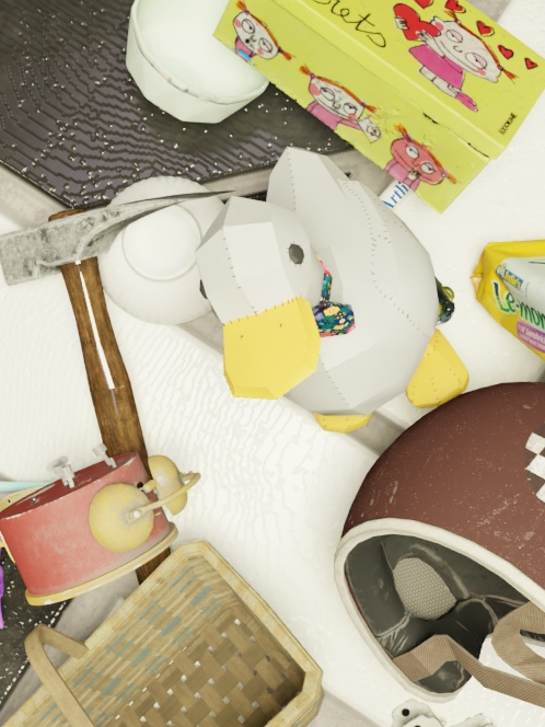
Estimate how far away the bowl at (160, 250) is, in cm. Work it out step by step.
Opposite edges: (160, 176), (160, 324)
Actual size ≈ 11.4 cm
Size in pixels = 324 - 176 = 148 px
Focal length ≈ 1000 px
Distance from the camera = focal length * actual size / size in pixels = 1000 * 11.4 / 148 = 77.0 cm
